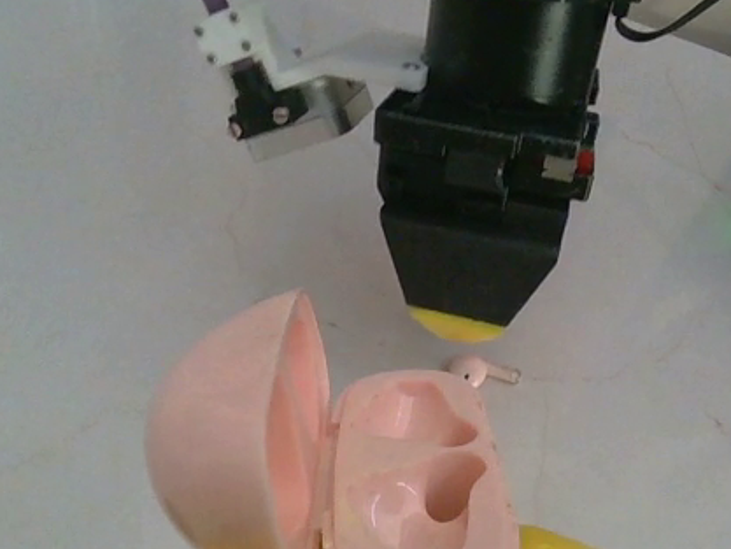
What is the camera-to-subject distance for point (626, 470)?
27.7cm

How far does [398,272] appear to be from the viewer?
0.235 m

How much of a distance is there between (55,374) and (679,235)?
0.332 metres

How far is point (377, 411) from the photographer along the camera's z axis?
0.090 m

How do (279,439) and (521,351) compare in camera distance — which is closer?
(279,439)

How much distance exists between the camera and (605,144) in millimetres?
447

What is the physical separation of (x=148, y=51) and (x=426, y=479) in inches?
16.43

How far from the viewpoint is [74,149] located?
366 millimetres

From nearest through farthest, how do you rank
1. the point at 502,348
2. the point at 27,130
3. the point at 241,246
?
1. the point at 502,348
2. the point at 241,246
3. the point at 27,130

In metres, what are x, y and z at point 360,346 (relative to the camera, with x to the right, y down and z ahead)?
(-0.002, 0.032, 0.303)

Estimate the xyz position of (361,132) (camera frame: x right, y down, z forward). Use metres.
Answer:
(-0.001, -0.084, 0.415)

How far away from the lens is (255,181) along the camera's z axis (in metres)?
0.369

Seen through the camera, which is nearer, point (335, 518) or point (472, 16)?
point (335, 518)

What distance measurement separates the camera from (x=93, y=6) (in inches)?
18.37

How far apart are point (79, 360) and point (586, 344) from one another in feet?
0.730

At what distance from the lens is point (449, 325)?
0.244 metres

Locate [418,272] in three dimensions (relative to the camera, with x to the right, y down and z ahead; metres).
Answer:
(0.018, 0.000, 0.233)

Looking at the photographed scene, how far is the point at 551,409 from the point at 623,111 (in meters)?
0.276

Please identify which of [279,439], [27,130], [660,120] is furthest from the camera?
[660,120]

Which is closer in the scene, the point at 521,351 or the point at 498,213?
the point at 498,213

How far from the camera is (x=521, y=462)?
27.3 cm

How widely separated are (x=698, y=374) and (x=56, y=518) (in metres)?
0.280

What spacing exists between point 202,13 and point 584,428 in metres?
0.371
